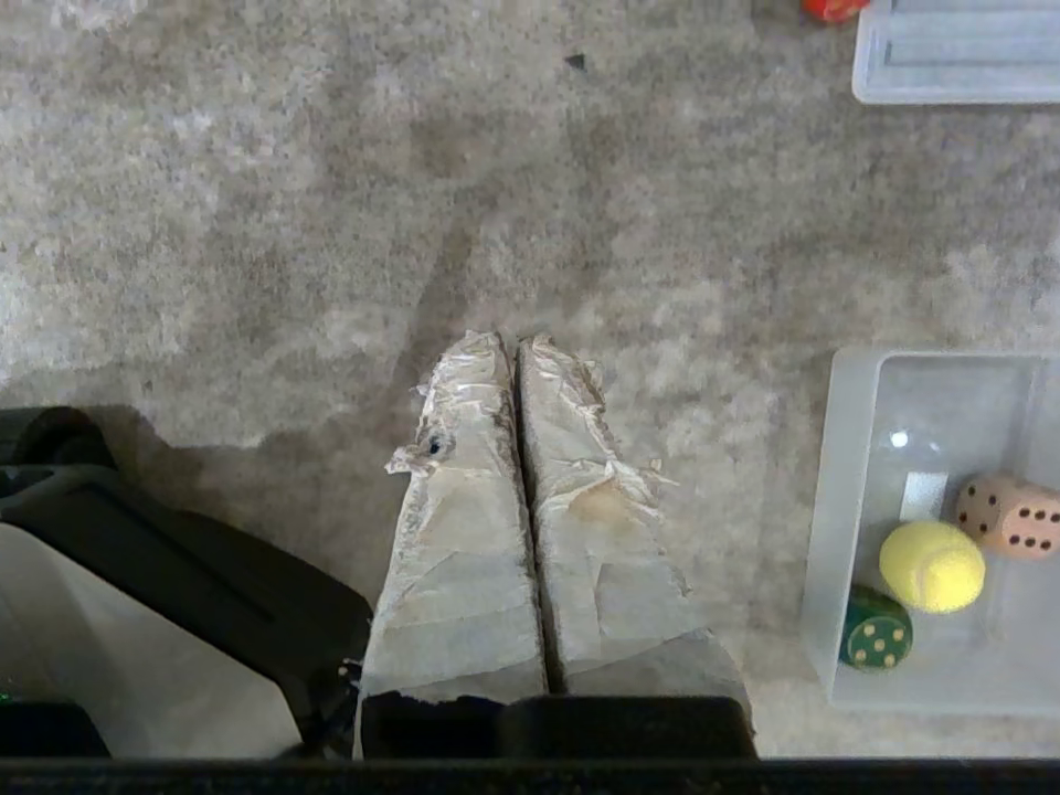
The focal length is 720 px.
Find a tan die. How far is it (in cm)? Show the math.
Position in the image: (1011, 515)
Edges: (1000, 554), (1023, 481)
Apparent size = √((1023 - 1000)² + (554 - 481)²) = 77 px
Actual size ≈ 5.5 cm
Distance = focal length × actual size / apparent size = 720 × 5.5 / 77 = 51.4 cm
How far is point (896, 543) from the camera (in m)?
0.540
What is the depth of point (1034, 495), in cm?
50.8
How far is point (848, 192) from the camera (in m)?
0.507
